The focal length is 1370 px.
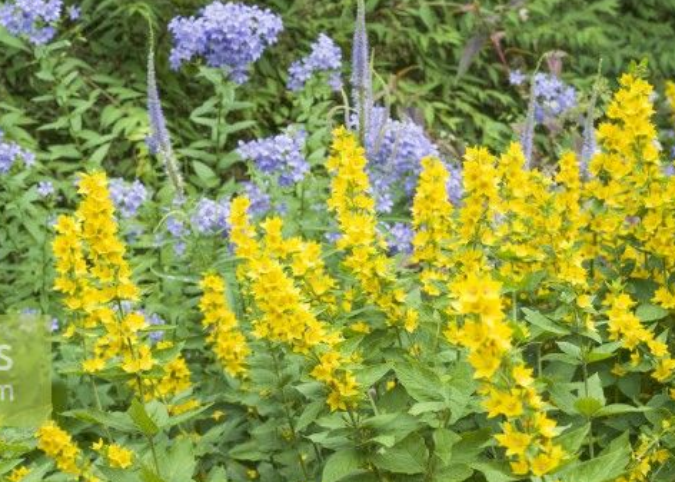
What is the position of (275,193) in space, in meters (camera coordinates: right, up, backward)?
(-0.17, 0.13, -3.77)

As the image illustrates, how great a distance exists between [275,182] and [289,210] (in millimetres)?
157

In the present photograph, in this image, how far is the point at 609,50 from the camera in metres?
6.00

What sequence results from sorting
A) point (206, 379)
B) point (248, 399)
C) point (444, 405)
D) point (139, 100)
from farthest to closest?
point (139, 100), point (206, 379), point (248, 399), point (444, 405)

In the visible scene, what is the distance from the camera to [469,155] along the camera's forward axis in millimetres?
2609

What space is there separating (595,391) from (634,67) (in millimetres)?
664

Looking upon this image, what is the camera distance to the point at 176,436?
9.42ft

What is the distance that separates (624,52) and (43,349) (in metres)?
3.64

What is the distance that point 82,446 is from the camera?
3170 millimetres

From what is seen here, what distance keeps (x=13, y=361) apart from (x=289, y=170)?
3.52 ft

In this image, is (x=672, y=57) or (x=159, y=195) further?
(x=672, y=57)

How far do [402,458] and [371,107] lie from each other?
1.53m

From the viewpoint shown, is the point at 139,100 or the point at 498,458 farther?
the point at 139,100

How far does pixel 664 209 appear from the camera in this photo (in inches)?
109

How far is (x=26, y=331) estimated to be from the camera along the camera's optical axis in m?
3.22

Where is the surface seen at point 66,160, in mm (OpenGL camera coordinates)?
(-931, 275, -4682)

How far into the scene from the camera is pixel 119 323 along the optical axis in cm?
240

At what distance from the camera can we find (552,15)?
19.8 feet

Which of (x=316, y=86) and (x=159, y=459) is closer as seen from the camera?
(x=159, y=459)

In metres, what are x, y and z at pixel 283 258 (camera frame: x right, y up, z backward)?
(-0.10, -0.03, -2.65)

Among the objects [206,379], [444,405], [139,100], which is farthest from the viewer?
[139,100]

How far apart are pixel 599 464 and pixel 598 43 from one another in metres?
3.89

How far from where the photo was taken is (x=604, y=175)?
9.89 feet
